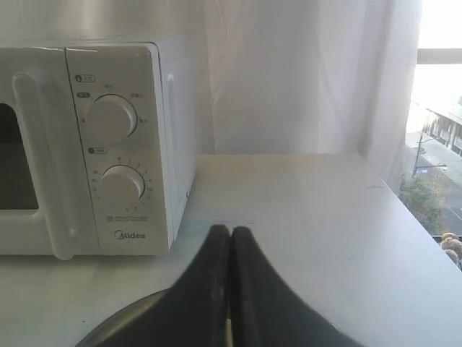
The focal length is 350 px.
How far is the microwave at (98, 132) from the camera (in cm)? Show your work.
Actual size ~ 23.5 cm
Opposite edges: (98, 41), (98, 254)
Size in pixels = 254 - 41 = 213 px
Distance from the camera = focal length * actual size / size in pixels = 350 * 23.5 / 213 = 38.6 cm
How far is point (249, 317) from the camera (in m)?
0.068
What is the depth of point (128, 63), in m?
0.324
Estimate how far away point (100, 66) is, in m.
0.325
